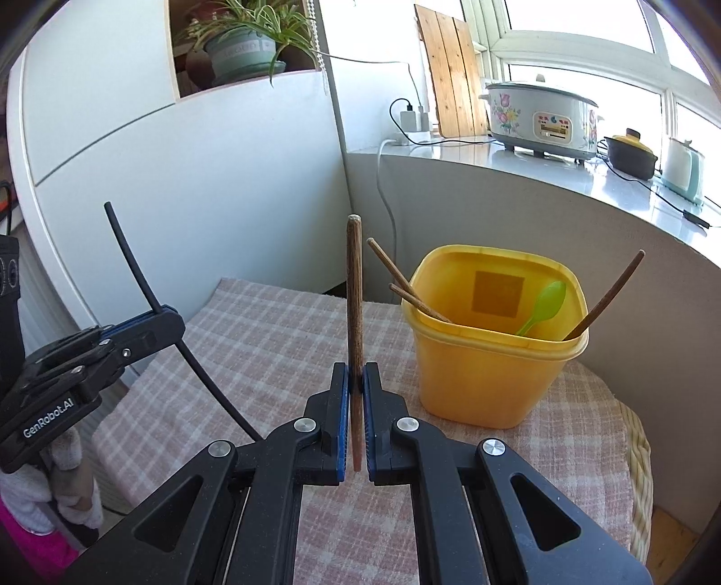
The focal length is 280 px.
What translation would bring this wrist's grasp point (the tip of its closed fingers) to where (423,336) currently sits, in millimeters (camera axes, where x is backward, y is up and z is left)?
(-57, 11, -46)

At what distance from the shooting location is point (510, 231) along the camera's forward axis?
0.329m

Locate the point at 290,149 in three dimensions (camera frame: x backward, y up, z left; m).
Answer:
(-0.475, 0.294, 0.127)

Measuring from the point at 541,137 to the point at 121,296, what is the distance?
2.743 feet

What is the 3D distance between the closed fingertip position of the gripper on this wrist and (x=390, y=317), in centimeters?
25.7

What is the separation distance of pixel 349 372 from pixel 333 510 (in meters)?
0.172

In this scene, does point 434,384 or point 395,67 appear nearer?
point 434,384

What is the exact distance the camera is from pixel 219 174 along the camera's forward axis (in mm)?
418

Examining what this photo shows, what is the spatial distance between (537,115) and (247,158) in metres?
0.545

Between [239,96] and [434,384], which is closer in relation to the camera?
[434,384]

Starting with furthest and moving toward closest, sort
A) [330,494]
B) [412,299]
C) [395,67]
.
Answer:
[395,67], [330,494], [412,299]

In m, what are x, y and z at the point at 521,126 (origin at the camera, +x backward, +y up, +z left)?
(-0.382, 0.330, -0.316)

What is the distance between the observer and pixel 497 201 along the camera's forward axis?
32.5 cm

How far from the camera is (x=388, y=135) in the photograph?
57.2 centimetres

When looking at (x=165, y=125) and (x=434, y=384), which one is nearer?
(x=434, y=384)

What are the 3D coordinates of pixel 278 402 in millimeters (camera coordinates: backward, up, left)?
(-294, -118, 88)

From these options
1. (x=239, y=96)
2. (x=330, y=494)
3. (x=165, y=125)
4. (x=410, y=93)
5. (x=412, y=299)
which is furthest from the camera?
(x=410, y=93)

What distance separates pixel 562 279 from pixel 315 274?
1.744 ft

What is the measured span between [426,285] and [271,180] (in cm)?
40.0

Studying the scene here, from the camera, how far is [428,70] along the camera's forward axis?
1.762 ft

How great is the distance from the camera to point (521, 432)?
8.41 inches

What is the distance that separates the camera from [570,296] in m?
0.180

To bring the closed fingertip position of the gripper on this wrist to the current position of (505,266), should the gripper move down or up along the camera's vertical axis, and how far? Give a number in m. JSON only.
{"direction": "up", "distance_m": 0.067}

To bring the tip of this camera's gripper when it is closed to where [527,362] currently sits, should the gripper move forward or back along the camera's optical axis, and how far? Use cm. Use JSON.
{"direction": "forward", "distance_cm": 2.1}

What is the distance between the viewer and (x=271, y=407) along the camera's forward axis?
0.290 meters

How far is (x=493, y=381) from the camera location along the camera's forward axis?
0.177 m

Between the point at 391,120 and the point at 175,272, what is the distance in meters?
0.576
